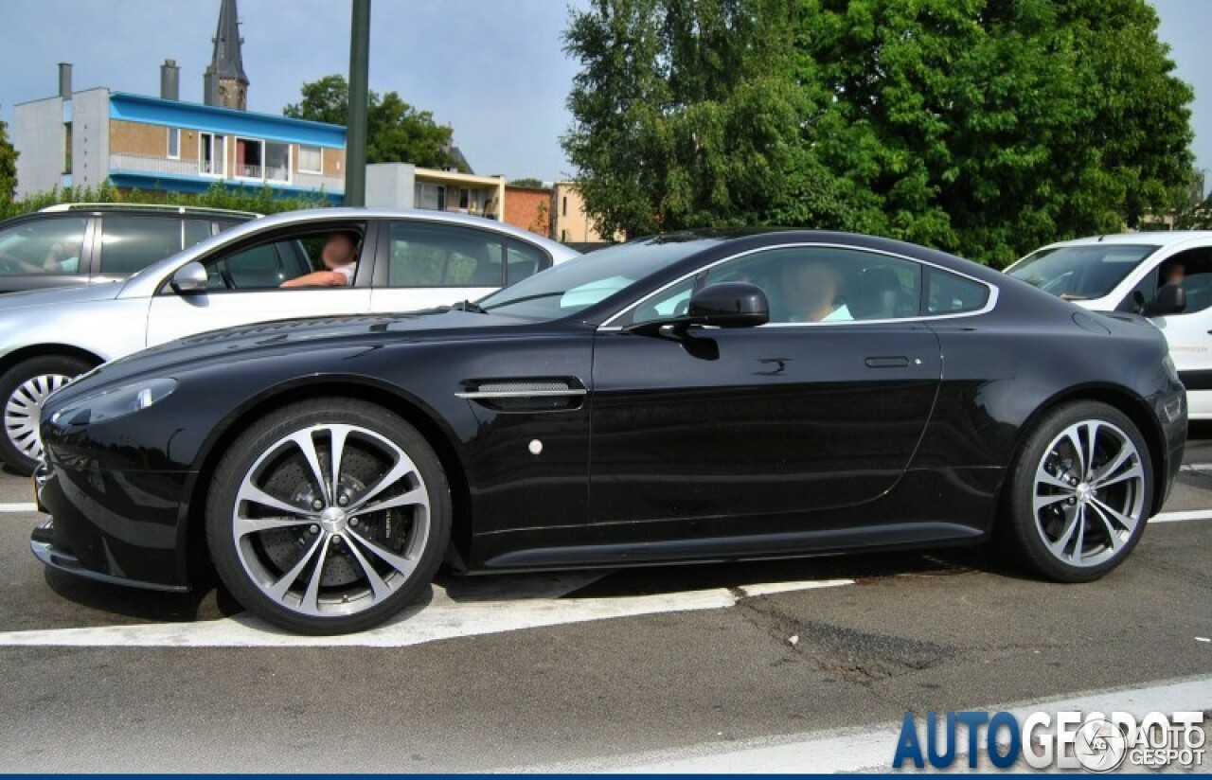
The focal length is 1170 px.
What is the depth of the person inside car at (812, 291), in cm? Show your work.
Edge pixels: (785, 305), (846, 306)
Real size ≈ 23.7 cm
Apparent size = √((846 - 785)² + (306 - 305)²) = 61 px
Depth = focal length × real size / apparent size = 1170 × 23.7 / 61 = 454.6 cm
